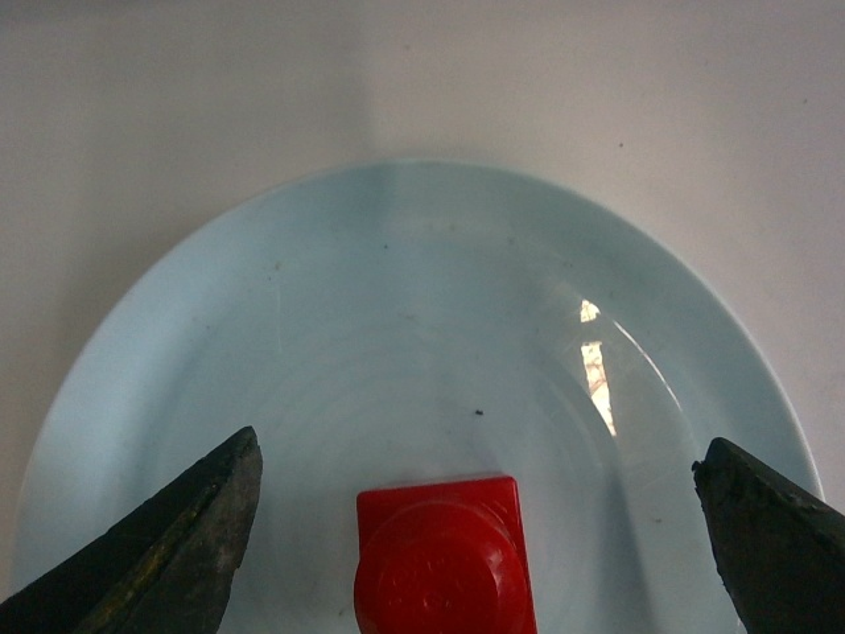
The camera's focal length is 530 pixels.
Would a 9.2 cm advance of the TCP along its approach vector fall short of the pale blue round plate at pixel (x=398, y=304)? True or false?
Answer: False
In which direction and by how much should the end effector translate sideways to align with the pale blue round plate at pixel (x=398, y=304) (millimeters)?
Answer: 19 mm to the left, approximately.
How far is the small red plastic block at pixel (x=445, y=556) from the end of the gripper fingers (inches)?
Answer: 0.9 in.
